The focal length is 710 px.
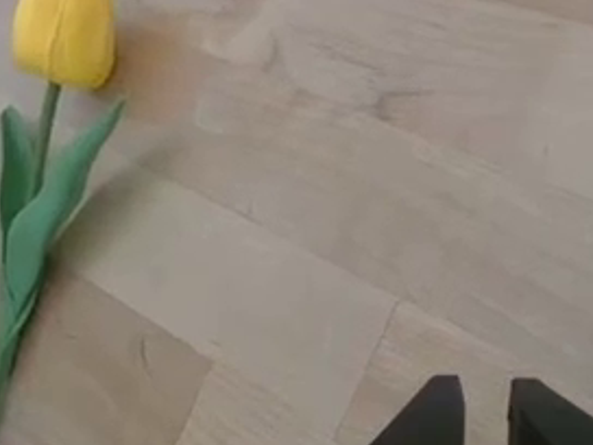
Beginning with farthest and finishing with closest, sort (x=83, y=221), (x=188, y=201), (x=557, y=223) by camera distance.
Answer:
1. (x=83, y=221)
2. (x=188, y=201)
3. (x=557, y=223)

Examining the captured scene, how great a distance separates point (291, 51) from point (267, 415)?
0.402 feet

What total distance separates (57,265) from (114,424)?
0.068 m

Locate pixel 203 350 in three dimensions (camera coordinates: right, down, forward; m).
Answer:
(-0.030, 0.043, 0.243)

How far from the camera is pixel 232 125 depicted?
0.257 metres

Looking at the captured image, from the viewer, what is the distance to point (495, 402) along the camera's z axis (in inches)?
7.35

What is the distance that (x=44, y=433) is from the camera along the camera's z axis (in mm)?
272

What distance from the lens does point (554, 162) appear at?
7.59 inches

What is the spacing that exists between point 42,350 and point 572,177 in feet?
0.668

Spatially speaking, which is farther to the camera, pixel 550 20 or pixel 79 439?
pixel 79 439

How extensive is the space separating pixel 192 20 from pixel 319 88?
6.5 centimetres

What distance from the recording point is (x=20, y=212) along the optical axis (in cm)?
27.9

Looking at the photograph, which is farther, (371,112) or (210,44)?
(210,44)

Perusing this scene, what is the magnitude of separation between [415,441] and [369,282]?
0.455ft

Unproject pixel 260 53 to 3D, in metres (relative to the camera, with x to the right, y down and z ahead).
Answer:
(-0.011, -0.059, 0.258)

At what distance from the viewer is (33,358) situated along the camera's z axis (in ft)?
0.930

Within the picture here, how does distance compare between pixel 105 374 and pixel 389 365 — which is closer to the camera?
pixel 389 365

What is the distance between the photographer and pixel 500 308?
0.192 meters

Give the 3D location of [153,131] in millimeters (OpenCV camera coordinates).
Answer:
(-50, -33, 276)

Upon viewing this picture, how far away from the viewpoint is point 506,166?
0.657 ft

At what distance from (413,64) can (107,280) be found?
135 millimetres

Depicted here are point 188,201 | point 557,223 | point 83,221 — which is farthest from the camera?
point 83,221

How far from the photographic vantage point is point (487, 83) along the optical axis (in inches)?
8.24
